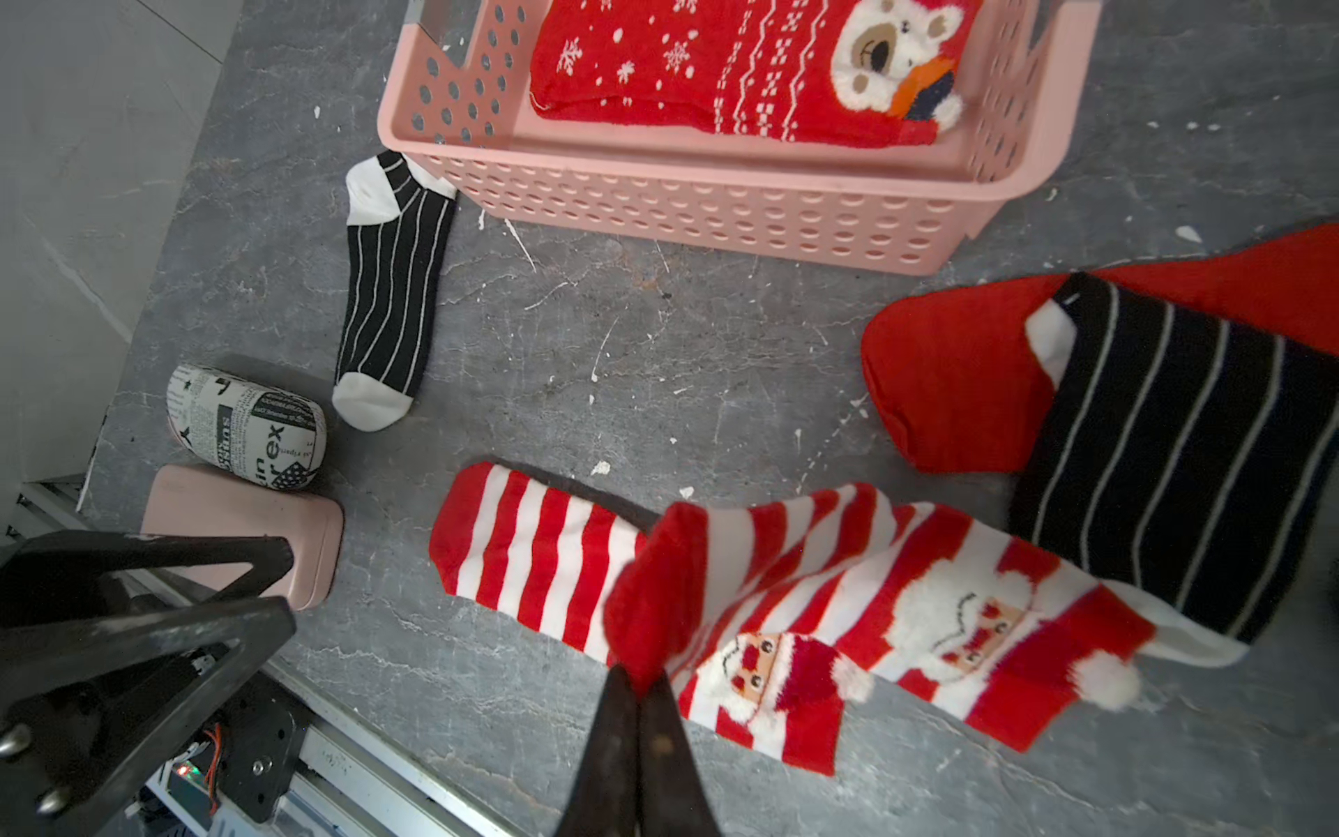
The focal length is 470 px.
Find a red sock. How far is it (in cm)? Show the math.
Location: (760, 68)
Edge pixels: (531, 73), (955, 73)
Apparent span = 955 - 531 = 424 px
Actual span ≈ 23.5 cm
Depth = focal length · actual span / apparent span = 470 · 23.5 / 424 = 26.0 cm
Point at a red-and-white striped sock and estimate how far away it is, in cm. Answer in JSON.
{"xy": [1020, 614], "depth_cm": 18.0}
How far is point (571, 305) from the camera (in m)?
0.29
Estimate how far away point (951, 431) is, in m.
0.22
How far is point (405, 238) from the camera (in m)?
0.33
